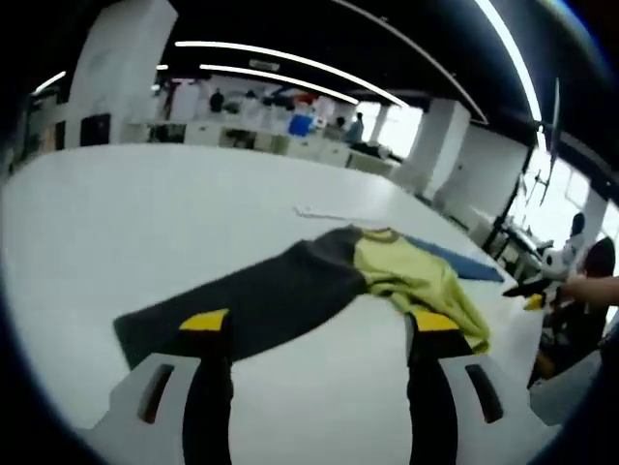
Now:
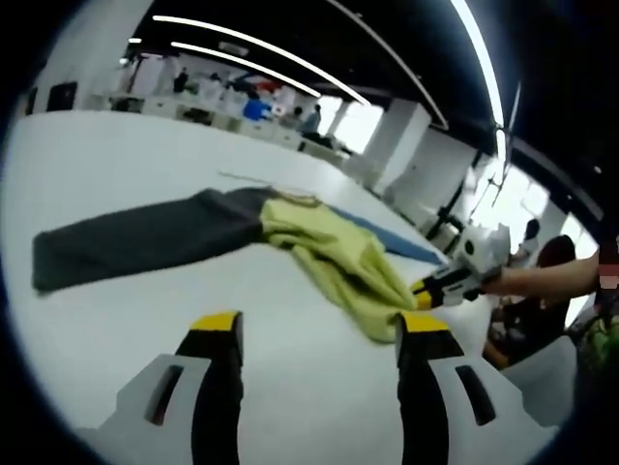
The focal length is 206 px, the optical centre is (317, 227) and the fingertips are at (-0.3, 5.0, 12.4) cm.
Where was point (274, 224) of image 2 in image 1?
[374, 275]
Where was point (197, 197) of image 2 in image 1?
[291, 252]
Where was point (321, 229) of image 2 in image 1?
[412, 272]
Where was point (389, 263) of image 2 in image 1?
[466, 294]
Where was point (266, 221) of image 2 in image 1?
[366, 272]
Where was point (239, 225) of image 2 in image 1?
[346, 282]
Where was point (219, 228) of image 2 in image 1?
[330, 290]
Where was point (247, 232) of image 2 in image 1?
[353, 289]
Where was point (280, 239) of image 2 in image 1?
[380, 289]
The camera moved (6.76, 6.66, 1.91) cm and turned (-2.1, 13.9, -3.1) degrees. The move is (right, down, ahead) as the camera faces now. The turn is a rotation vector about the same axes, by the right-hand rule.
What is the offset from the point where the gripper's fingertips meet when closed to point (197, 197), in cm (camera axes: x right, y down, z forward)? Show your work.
Same point in image 1: (291, 252)
Lens distortion: too large to triangulate
Depth by eye ≈ 27.2 cm
Right of the camera ≈ -18.2 cm
Down from the camera ≈ -4.6 cm
From the fingertips = (right, down, depth) − fingertips = (-18.2, -4.6, 27.2) − (-0.3, 5.0, 12.4) = (-17.9, -9.6, 14.8) cm
Is that point where the fingertips would close? no
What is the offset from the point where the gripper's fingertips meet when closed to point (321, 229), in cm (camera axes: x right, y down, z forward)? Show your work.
Same point in image 1: (412, 272)
Lens distortion: too large to triangulate
Depth by eye ≈ 37.4 cm
Right of the camera = (x − centre x) × depth ÷ focal length = (321 − 317) × 37.4 ÷ 206 = 0.7 cm
Down from the camera = (y − centre y) × depth ÷ focal length = (229 − 227) × 37.4 ÷ 206 = 0.4 cm
From the fingertips = (right, down, depth) − fingertips = (0.7, 0.4, 37.4) − (-0.3, 5.0, 12.4) = (1.0, -4.6, 25.0) cm
Is that point where the fingertips would close? no
